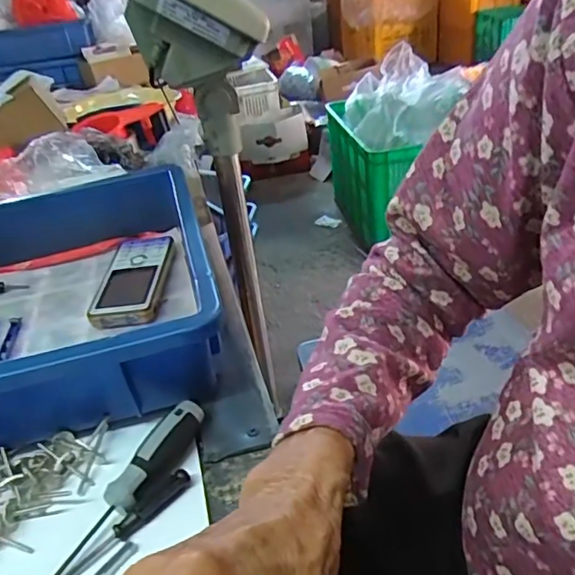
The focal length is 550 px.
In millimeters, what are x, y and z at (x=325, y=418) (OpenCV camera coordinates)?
(18, 61, 251)

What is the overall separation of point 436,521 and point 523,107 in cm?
32.9

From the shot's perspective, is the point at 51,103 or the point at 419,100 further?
the point at 419,100

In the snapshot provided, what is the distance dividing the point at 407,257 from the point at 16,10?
182.0cm

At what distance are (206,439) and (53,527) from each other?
10.1cm

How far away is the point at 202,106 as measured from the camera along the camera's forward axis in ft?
2.560

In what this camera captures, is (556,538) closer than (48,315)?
Yes

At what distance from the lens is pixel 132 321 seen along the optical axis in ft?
1.517

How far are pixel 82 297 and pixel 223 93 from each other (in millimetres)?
389

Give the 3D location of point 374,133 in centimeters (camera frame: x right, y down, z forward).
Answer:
(33.6, -59.2, 213.2)

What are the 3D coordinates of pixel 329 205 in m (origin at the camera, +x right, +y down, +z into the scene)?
(0.180, -0.345, 2.335)

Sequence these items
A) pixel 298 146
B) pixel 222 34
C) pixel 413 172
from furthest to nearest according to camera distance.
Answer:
pixel 298 146
pixel 222 34
pixel 413 172

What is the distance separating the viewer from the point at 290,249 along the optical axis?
2039mm

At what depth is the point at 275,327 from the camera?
1.630 meters

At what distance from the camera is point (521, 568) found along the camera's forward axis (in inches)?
9.80

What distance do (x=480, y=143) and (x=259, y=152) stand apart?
2.507 meters

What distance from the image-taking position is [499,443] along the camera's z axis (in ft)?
0.939

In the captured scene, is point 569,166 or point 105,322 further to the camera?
point 105,322

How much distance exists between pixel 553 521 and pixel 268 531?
0.406 ft

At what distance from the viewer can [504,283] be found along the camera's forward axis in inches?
11.45

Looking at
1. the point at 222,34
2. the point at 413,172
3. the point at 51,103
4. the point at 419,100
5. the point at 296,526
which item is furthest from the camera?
the point at 419,100

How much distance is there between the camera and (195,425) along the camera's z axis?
35.0cm

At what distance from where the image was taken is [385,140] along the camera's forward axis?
2.111 m
